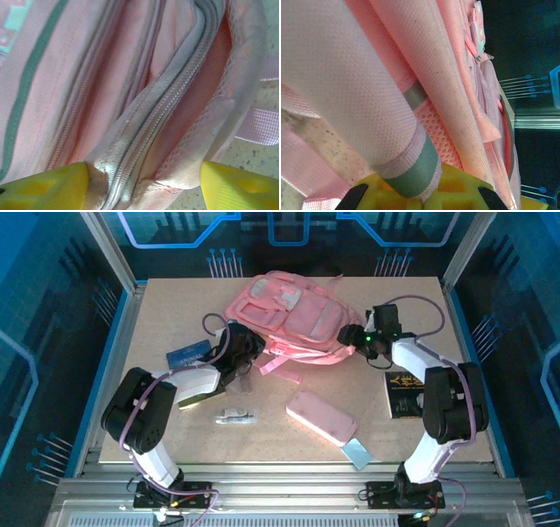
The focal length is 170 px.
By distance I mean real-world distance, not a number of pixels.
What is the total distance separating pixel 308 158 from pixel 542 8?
1.512 feet

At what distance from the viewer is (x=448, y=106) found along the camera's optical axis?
3.15 inches

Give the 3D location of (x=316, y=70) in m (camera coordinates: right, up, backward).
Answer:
(-0.026, 0.009, -0.043)

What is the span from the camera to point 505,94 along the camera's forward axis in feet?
2.047

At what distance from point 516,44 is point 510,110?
320 mm

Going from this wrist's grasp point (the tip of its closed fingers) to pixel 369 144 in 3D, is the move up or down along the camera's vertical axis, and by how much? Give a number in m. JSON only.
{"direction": "up", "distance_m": 0.023}

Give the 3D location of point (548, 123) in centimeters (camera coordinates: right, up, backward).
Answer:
(50.8, -7.4, -66.4)

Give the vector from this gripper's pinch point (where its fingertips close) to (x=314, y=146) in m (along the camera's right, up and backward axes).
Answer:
(-0.089, 0.000, -0.047)

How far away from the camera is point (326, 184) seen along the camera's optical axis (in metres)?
0.144

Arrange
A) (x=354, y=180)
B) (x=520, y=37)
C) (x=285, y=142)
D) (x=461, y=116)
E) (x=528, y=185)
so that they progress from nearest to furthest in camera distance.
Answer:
(x=461, y=116), (x=285, y=142), (x=354, y=180), (x=520, y=37), (x=528, y=185)

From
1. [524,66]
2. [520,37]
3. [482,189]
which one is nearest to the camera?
[482,189]

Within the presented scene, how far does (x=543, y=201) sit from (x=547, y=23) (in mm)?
572

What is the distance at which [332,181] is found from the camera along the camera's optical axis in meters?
0.147

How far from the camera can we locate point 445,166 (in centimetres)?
7.8

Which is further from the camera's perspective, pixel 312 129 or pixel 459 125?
pixel 312 129

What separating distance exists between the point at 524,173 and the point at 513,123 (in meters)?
0.196

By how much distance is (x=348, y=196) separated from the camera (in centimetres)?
5.6

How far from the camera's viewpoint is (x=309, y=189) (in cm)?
13.5

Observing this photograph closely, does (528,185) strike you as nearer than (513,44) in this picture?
No

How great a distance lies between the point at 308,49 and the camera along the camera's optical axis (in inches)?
1.61

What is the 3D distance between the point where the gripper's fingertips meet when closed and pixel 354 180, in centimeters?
10.4

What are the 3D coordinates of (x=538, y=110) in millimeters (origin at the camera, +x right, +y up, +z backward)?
(463, -24, -659)

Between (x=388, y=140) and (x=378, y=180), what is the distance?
2.6 centimetres

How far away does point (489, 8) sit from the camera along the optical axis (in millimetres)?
367

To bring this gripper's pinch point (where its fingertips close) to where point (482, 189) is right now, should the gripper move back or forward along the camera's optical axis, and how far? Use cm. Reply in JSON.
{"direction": "back", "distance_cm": 3.3}

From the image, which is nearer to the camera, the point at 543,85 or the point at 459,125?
the point at 459,125

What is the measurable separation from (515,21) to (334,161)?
44.0 centimetres
